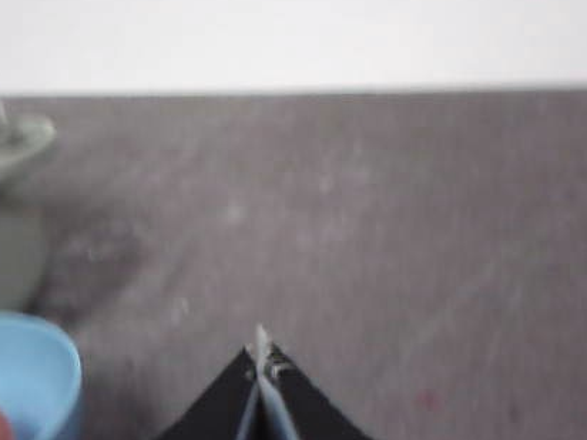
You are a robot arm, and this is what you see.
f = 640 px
The depth of the surface at [123, 274] is 43.9 cm.
The depth of the surface at [250, 272] is 43.2 cm.
The depth of the surface at [205, 231] is 49.0 cm.
The depth of the surface at [64, 348] is 27.4 cm.
The depth of the surface at [483, 104] is 71.1 cm.
The depth of the surface at [251, 328] is 37.5 cm.
Measured from the camera, the surface at [271, 10] is 77.4 cm away.
